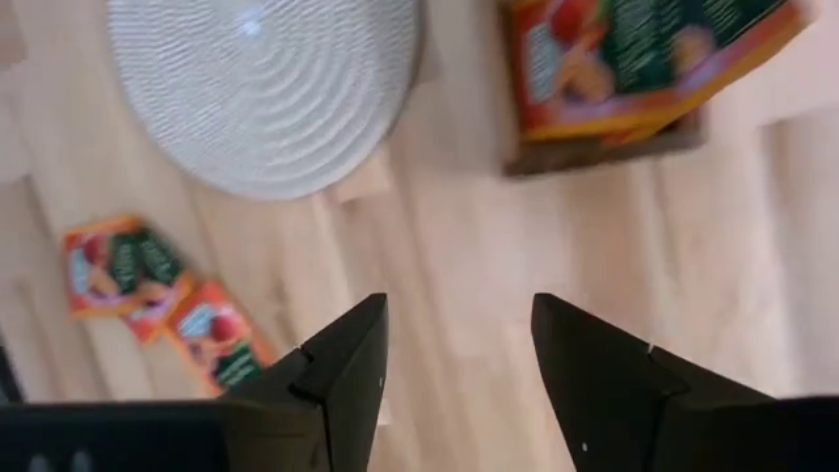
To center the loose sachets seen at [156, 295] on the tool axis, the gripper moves 19.4 cm to the left and 8.3 cm down.
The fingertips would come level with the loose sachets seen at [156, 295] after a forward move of 16.0 cm.
